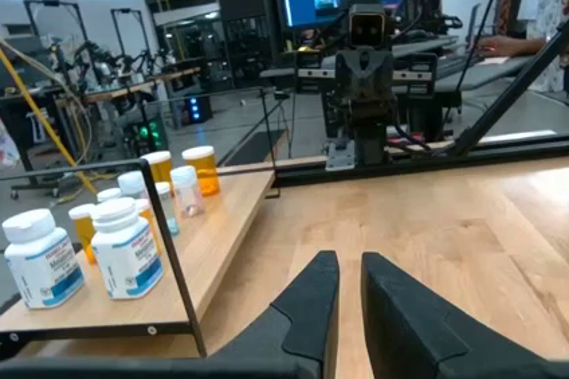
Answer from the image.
**Question:** Which one's nearer, the shelf board at (212,234) or the bottle at (44,269)? Tell me briefly.
**Answer:** The bottle is the nearer one.

**Question:** How long is the bottle at (44,269), as best you can tell? Tell me briefly.
**Answer:** Around 8.8 cm long.

